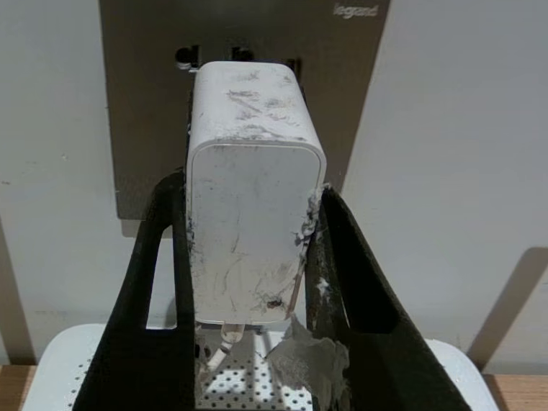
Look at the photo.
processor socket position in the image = No processor socket in this image
